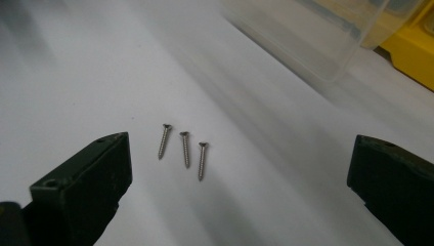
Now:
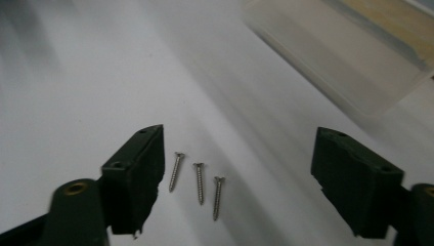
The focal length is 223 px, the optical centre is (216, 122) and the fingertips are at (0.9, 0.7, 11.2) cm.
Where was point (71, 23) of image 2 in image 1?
[64, 20]
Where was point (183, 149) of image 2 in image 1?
[170, 122]
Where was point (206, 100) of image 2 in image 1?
[190, 81]
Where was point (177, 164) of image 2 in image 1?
[165, 135]
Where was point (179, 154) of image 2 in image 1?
[167, 125]
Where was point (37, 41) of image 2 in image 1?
[31, 37]
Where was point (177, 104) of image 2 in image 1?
[164, 85]
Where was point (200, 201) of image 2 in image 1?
[186, 165]
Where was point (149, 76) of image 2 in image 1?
[138, 63]
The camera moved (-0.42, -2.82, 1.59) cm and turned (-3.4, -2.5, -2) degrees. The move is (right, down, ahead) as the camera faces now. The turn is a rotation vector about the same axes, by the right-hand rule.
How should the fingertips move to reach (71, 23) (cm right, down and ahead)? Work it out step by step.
In image 1: (64, 20)
Lens distortion: small
Without the rotation = (64, 20) rotated by (3.4, 2.5, 2) degrees = (77, 2)
Shift in y = 2 - 23 = -21 px
Pixels from centre = 2 - 122 = -120 px
Depth = (focal length × move down - pixels from centre × move ahead) / shift = (223 × (-2.82) - (-120) × 1.59) / (-21) = (-628.86 - (-190.8)) / (-21) = -438.06 / (-21) = 20.9 cm
Right of the camera ≈ -13.8 cm
Down from the camera ≈ -9.4 cm
From the fingertips = (right, down, depth) - fingertips = (-13.8, -9.4, 20.9) - (0.9, 0.7, 11.2) = (-14.7, -10.1, 9.7) cm
If I closed now, would that point be between the fingertips? no
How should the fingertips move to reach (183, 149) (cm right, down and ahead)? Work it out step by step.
In image 1: (170, 122)
Lens distortion: small
Without the rotation = (170, 122) rotated by (3.4, 2.5, 2) degrees = (180, 107)
Shift in y = 107 - 149 = -42 px
Pixels from centre = 107 - 122 = -15 px
Depth = (focal length × move down - pixels from centre × move ahead) / shift = (223 × (-2.82) - (-15) × 1.59) / (-42) = (-628.86 - (-23.85)) / (-42) = -605.01 / (-42) = 14.4 cm
Right of the camera = (x - centre x) × depth / focal length = (183 - 216) × 14.4 / 223 = -2.1 cm
Down from the camera = (y - centre y) × depth / focal length = (149 - 122) × 14.4 / 223 = 1.7 cm
From the fingertips = (right, down, depth) - fingertips = (-2.1, 1.7, 14.4) - (0.9, 0.7, 11.2) = (-3.0, 1.0, 3.2) cm
If I closed now, would that point be between the fingertips? no
